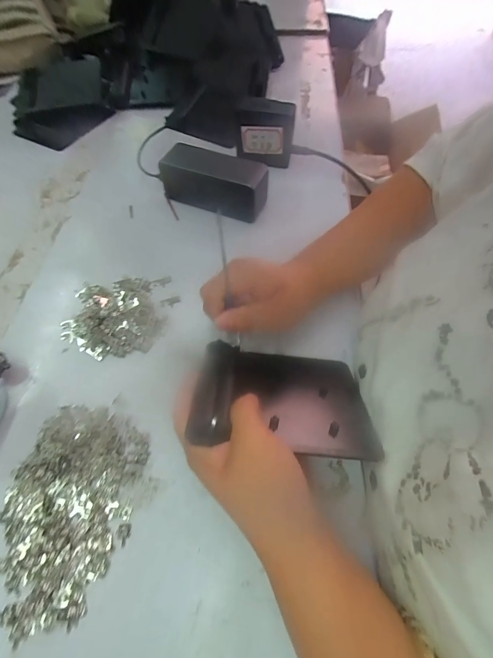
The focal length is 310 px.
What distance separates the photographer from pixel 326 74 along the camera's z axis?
1.994 ft

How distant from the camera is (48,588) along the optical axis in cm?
21.8

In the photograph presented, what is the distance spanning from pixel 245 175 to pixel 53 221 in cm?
25.7

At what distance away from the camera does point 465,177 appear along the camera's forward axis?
24.9 cm

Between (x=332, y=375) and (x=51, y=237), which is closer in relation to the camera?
(x=332, y=375)

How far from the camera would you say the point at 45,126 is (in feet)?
1.623

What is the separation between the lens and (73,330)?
32.3cm

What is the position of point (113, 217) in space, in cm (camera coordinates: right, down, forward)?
(-17.6, -14.7, 41.4)

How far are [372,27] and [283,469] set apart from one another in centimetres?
161.7

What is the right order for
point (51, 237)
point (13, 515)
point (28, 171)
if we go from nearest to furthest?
point (13, 515) < point (51, 237) < point (28, 171)

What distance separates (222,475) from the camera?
0.634 ft

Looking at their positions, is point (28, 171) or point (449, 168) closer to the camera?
point (449, 168)

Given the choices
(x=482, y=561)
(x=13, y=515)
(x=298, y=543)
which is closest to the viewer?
(x=482, y=561)

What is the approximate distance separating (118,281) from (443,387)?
1.066 feet

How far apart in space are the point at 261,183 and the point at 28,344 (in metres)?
0.307

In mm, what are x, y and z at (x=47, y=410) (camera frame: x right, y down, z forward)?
(-179, 74, 282)

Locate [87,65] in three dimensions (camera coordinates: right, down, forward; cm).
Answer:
(-27.6, -45.8, 54.5)

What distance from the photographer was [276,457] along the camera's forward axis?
0.196 m

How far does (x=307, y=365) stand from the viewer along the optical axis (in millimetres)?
289

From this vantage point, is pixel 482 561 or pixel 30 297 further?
pixel 30 297

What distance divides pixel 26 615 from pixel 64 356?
196 mm

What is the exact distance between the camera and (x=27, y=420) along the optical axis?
0.278 m

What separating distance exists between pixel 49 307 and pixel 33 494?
0.185m
